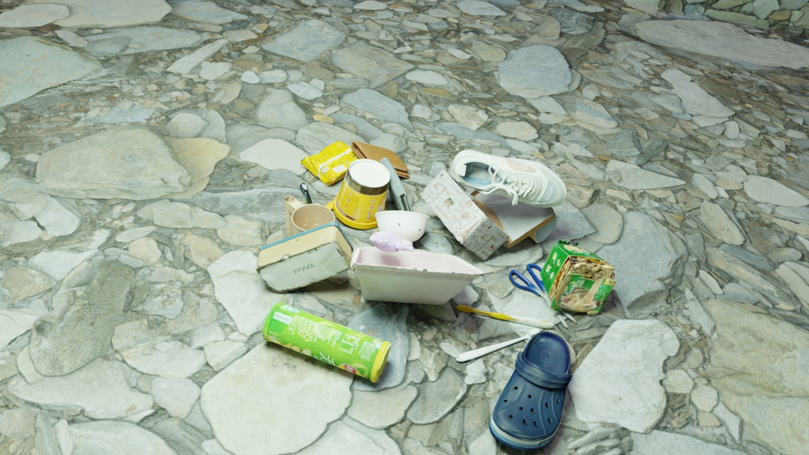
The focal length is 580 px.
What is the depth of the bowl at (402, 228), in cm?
122.2
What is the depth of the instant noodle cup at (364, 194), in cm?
126.4
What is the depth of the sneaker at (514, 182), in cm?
117.3
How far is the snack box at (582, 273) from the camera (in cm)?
116.4
